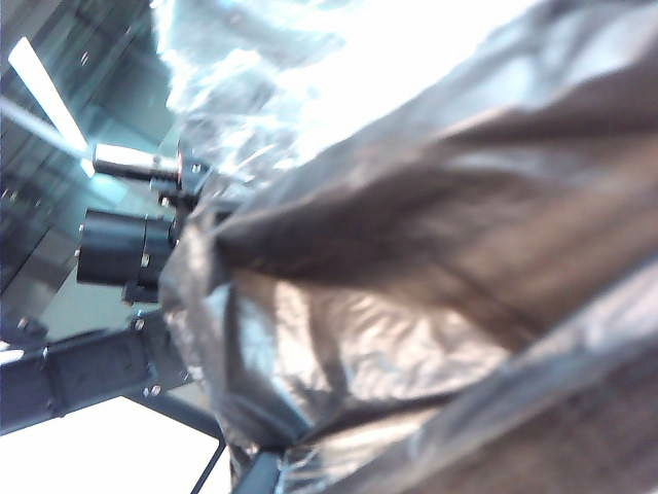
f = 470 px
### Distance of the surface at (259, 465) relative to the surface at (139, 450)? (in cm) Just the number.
89.9

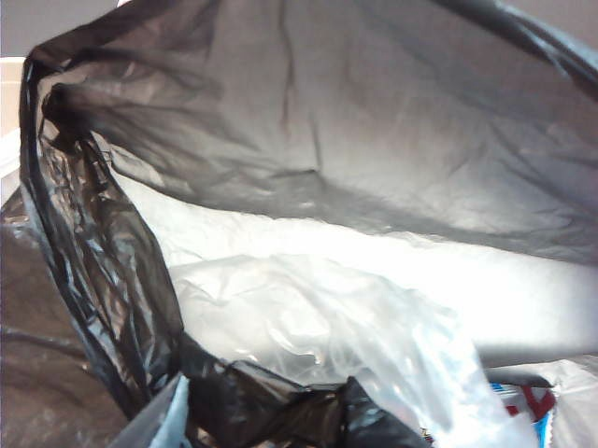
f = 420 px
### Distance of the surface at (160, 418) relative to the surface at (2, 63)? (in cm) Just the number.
44.0

